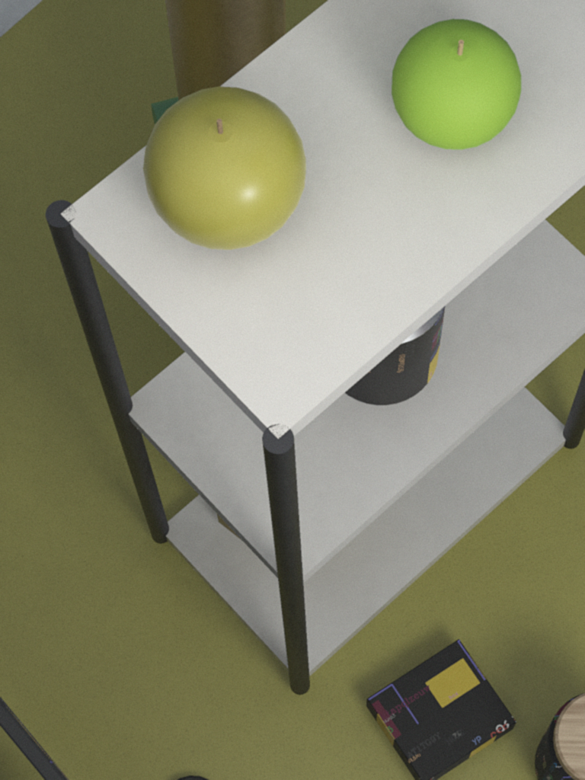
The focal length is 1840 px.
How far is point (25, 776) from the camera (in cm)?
139.6
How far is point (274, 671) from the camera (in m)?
1.420
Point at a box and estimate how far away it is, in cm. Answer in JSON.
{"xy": [440, 713], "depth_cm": 137.6}
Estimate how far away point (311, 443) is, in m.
1.176
